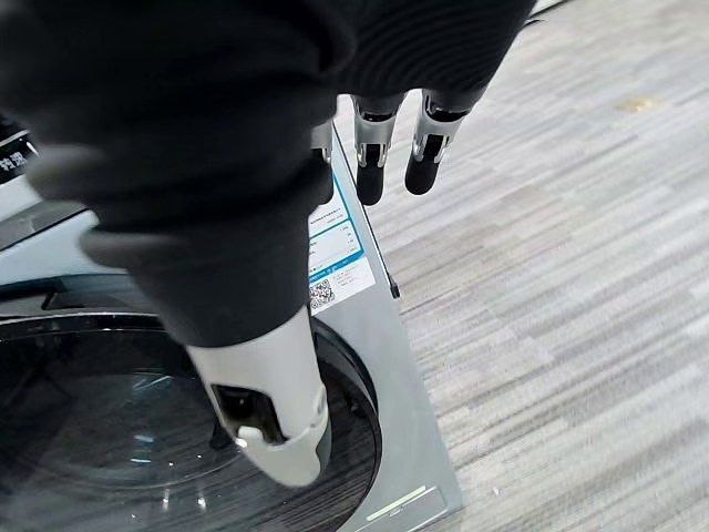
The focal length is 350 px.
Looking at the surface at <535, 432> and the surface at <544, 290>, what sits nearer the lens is the surface at <535, 432>.
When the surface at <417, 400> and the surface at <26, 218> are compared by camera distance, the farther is the surface at <417, 400>.
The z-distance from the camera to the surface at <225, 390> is 8.6cm.
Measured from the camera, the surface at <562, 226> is 98.7cm away.
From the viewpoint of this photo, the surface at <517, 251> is 97.9cm away.
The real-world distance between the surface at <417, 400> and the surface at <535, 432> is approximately 36.4cm.
